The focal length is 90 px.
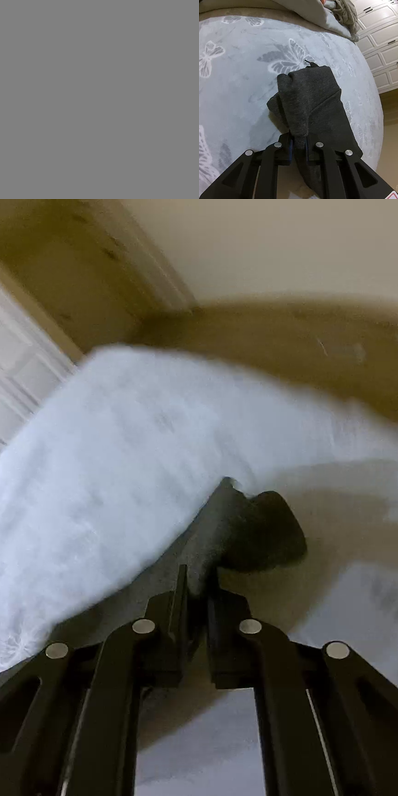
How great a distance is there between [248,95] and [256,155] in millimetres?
80

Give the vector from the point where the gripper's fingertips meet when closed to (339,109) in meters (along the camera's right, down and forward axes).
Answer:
(0.073, -0.022, 0.033)

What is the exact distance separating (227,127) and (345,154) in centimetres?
12.7

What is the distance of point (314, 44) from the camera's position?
0.847 feet

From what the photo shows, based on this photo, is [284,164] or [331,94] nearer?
[284,164]

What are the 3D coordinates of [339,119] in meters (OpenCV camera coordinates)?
(0.075, 0.037, 0.159)

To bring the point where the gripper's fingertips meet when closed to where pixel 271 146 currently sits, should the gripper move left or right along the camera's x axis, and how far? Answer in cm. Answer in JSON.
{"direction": "left", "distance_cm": 2.4}

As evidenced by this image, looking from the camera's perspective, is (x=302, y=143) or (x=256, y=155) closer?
(x=256, y=155)

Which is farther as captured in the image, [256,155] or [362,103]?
[362,103]

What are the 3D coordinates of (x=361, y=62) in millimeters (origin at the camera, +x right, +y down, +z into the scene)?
(578, -353, 689)

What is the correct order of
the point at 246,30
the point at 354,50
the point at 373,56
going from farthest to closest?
the point at 373,56 → the point at 354,50 → the point at 246,30

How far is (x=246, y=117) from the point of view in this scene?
10.6 centimetres

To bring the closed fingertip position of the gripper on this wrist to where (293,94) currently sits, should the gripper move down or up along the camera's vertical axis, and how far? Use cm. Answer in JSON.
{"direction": "up", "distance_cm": 4.5}

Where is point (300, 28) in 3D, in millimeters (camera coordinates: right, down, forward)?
(4, -226, 241)

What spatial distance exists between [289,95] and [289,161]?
6.4 cm

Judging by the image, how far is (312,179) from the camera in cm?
10.0

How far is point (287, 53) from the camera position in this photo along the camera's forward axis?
177 millimetres

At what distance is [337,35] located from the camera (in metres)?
0.471

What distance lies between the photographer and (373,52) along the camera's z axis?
126.9 centimetres

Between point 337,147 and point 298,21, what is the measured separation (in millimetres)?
387

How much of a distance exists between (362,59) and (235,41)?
3.794ft

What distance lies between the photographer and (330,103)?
0.145 meters

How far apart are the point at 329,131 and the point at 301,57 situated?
0.541 ft

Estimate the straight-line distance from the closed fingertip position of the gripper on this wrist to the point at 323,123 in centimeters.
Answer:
3.8

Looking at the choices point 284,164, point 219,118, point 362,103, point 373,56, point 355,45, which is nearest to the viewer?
point 284,164

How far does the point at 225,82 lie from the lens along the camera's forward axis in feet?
0.320

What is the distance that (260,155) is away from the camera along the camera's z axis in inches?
2.57
